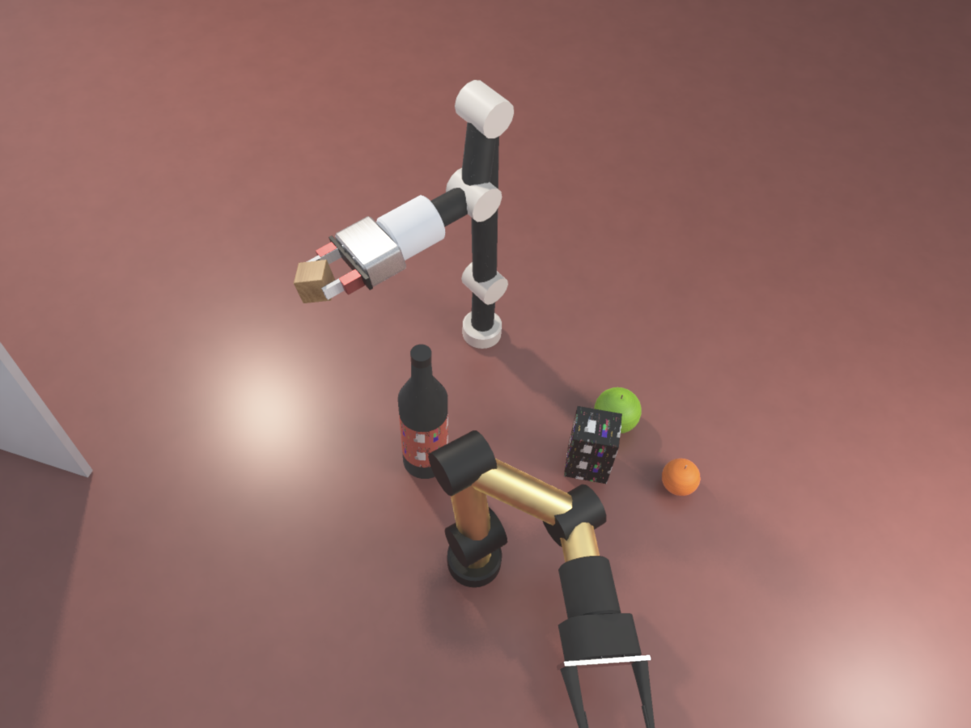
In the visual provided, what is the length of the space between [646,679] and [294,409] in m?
0.74

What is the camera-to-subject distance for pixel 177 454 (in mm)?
1375

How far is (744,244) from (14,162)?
158.2cm

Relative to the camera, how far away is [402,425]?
1261mm

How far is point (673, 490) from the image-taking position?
1.34m

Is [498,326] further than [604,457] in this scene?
Yes

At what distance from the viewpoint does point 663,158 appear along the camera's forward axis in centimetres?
187.4

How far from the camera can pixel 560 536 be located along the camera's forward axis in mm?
1140

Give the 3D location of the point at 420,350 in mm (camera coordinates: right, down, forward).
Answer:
(-91, -19, 1147)

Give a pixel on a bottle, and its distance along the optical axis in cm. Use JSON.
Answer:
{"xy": [421, 414], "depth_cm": 121.1}

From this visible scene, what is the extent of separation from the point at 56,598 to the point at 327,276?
646 mm

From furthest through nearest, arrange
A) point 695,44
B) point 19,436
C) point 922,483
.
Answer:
point 695,44, point 922,483, point 19,436

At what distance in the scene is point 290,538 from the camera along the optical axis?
1.29m

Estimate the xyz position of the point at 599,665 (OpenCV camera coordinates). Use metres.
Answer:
(0.146, 0.388, 1.053)

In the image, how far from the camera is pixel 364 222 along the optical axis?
1.15 m

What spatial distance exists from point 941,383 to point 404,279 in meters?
1.03

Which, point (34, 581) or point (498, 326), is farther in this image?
point (498, 326)

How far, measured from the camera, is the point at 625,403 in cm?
138.3
